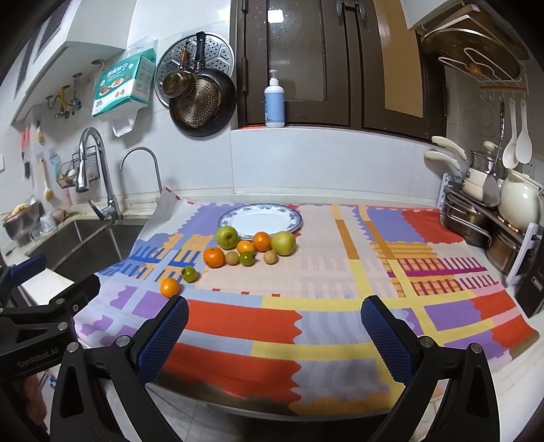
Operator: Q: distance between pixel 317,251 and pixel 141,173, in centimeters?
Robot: 69.4 centimeters
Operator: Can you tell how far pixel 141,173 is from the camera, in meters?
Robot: 0.660 meters
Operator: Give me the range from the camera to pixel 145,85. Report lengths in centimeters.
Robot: 45.2 centimeters
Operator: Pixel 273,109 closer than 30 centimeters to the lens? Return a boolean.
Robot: False
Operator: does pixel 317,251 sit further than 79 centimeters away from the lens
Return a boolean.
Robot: False
